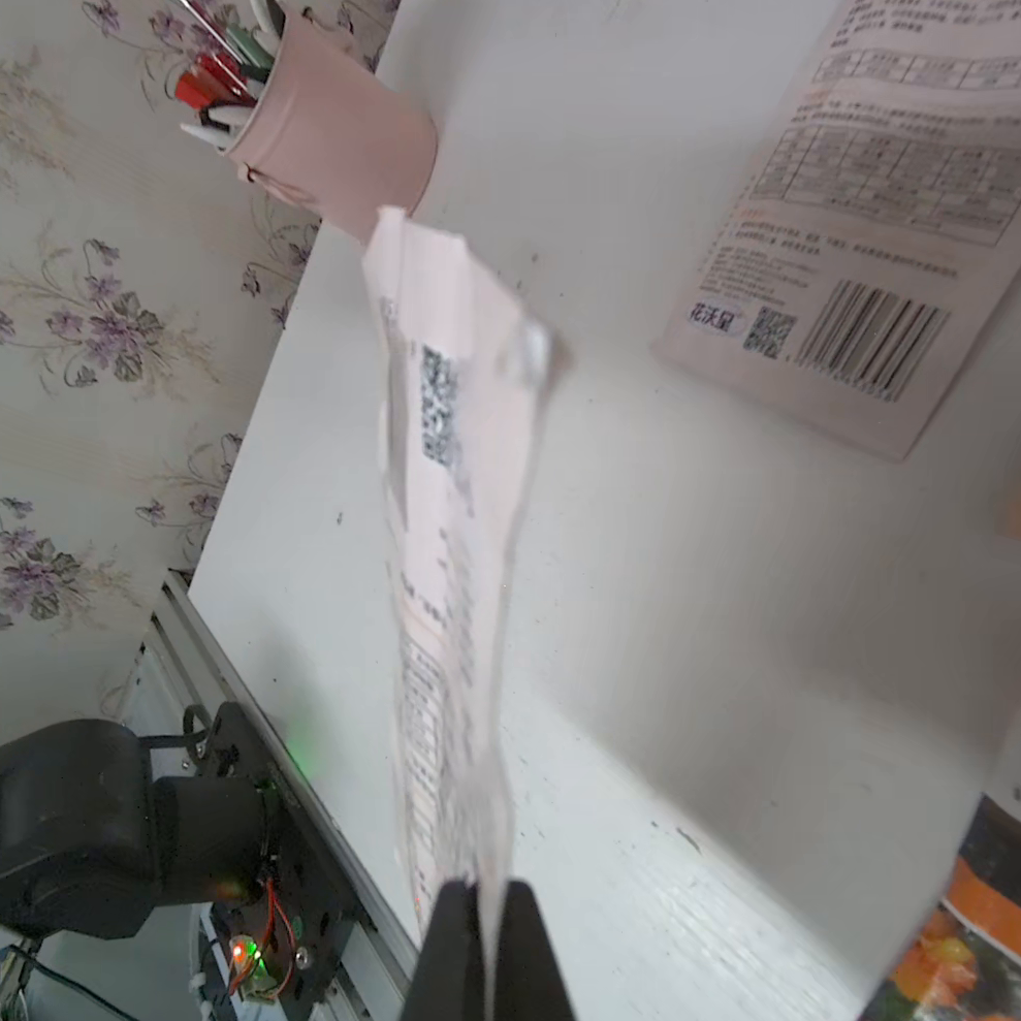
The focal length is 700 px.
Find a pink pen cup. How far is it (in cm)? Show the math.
Position in the image: (337, 141)
Edges: (263, 94), (428, 178)
Size in the image = √((428 − 263)² + (178 − 94)²) = 185 px
Physical size ≈ 11.2 cm
Depth = focal length × physical size ÷ size in the image = 700 × 11.2 ÷ 185 = 42.4 cm
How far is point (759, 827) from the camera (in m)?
0.218
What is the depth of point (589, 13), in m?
0.382
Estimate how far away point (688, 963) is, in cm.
22.4
